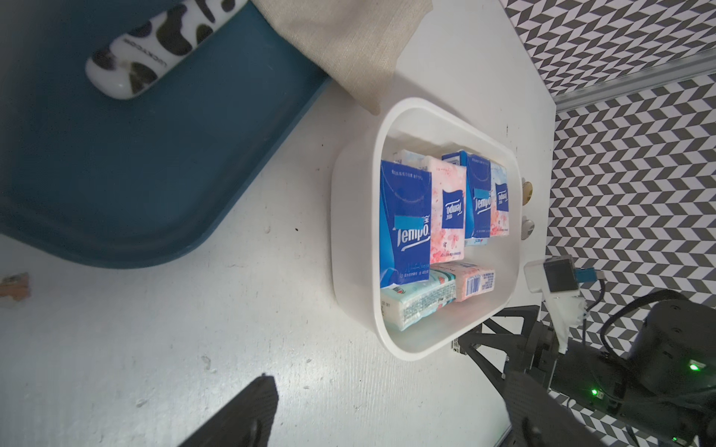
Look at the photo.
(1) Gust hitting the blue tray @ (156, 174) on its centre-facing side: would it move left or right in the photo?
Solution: left
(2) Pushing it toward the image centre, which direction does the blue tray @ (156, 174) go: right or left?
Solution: right
